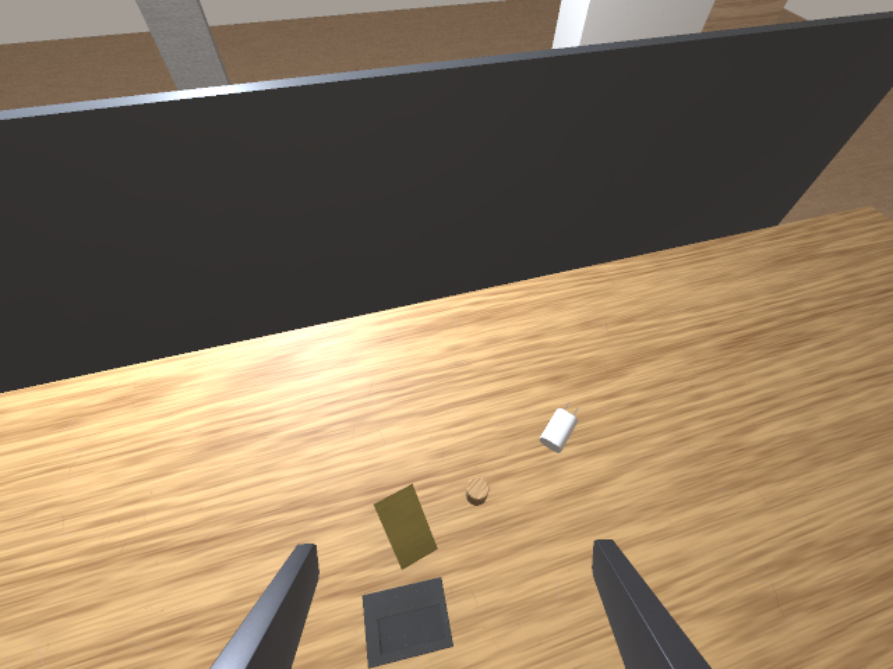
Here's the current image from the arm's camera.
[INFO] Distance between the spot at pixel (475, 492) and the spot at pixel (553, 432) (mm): 122 millimeters
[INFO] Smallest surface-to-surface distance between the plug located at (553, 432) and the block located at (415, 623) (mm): 189 millimeters
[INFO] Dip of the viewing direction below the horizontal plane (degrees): 55°
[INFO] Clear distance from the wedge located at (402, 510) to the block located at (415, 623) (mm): 16 millimeters
